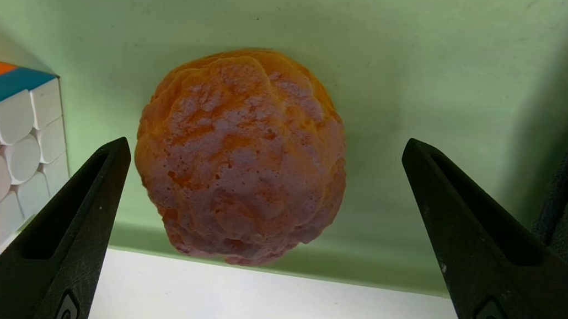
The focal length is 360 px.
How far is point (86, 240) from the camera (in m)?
0.08
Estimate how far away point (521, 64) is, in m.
0.11
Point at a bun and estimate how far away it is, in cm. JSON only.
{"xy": [242, 155], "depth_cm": 8.9}
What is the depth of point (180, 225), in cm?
9.9
